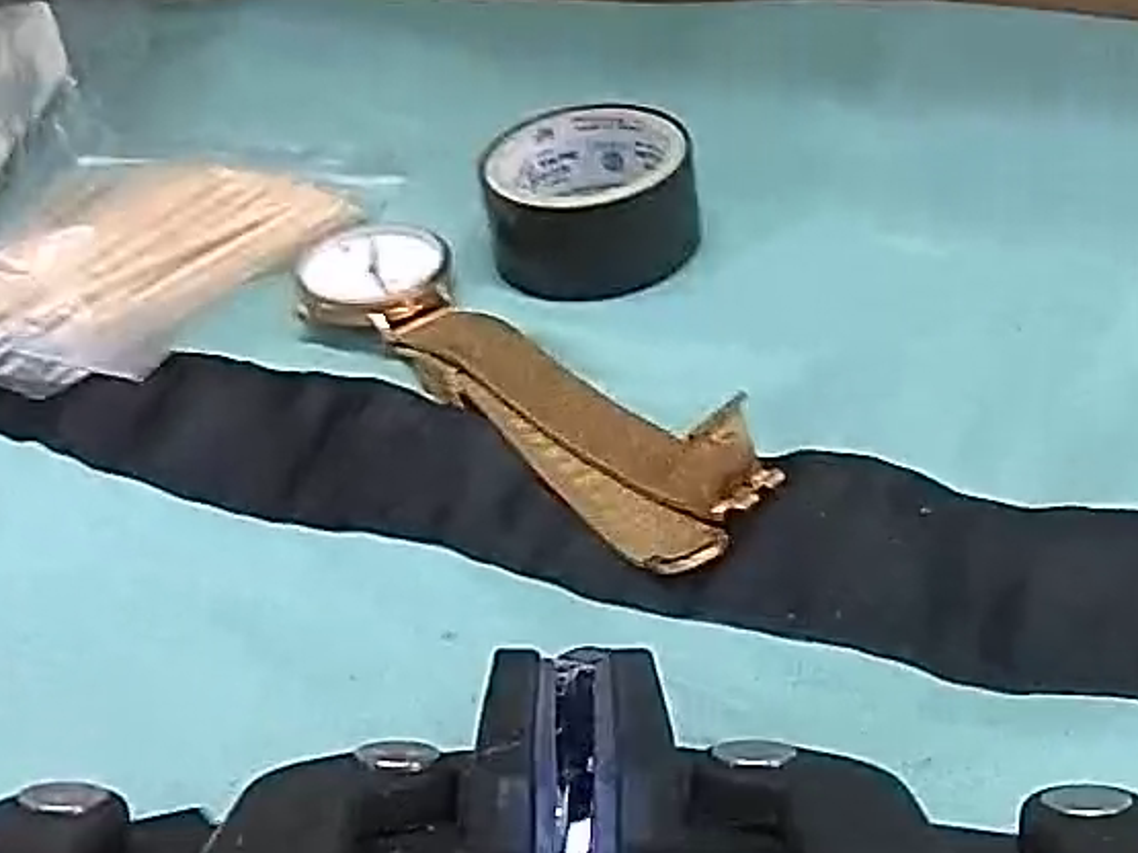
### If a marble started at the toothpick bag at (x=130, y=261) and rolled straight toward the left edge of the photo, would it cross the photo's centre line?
No.

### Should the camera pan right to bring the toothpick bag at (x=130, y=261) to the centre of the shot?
No.

